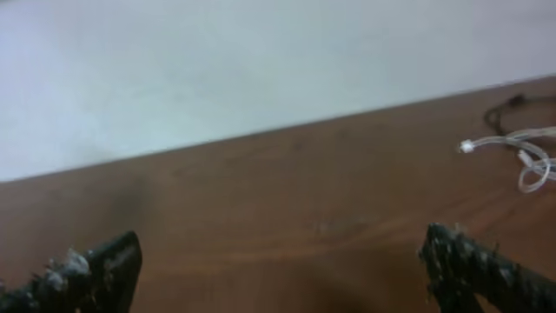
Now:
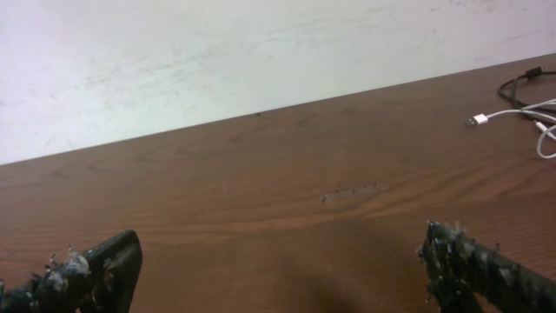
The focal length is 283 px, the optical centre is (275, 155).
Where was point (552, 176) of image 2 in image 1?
[533, 209]
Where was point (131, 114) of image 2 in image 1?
[127, 133]
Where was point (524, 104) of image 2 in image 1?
[507, 131]
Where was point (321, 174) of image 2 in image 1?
[316, 201]
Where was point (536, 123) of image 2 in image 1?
[519, 153]
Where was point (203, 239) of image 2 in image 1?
[201, 269]
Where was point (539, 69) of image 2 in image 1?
[520, 97]
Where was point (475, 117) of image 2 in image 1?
[462, 143]
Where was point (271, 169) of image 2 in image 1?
[267, 195]
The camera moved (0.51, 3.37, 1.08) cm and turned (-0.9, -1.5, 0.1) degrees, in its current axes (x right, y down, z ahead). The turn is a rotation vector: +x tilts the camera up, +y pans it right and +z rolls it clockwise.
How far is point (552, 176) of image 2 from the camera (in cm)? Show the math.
In image 1: (533, 209)
Lens distortion: small
Corrected for the turn = (533, 209) rotated by (0.9, 1.5, -0.1) degrees = (546, 205)
Disparity in y = 205 - 176 = 29 px
Pixels from centre = 205 - 155 = 50 px
Depth = (focal length * move down - pixels from centre * move ahead) / disparity = (283 * 3.37 - 50 * 1.08) / 29 = (953.71 - 54) / 29 = 899.71 / 29 = 31.0 cm
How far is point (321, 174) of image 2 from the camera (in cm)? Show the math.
In image 1: (316, 201)
Lens distortion: small
Corrected for the turn = (316, 201) rotated by (0.9, 1.5, -0.1) degrees = (324, 197)
Disparity in y = 197 - 174 = 23 px
Pixels from centre = 197 - 155 = 42 px
Depth = (focal length * move down - pixels from centre * move ahead) / disparity = (283 * 3.37 - 42 * 1.08) / 23 = (953.71 - 45.36) / 23 = 908.35 / 23 = 39.5 cm
